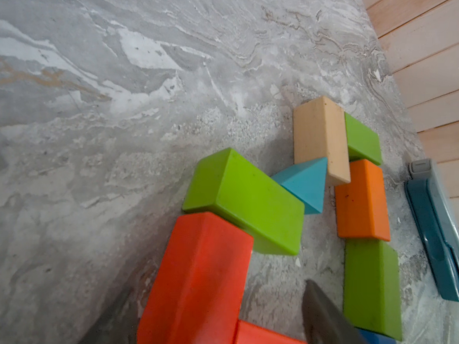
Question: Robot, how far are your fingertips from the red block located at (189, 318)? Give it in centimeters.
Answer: 1.5 cm

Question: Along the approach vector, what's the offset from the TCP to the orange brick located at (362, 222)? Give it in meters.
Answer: 0.097 m

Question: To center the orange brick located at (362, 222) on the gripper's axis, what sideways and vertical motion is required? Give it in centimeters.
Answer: 11.3 cm right, 5.6 cm down

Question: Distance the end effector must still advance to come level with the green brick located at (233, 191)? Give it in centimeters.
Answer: 3.7 cm

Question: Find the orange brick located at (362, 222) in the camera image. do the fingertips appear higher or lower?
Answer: lower

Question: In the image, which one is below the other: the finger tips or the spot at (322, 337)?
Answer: the spot at (322, 337)

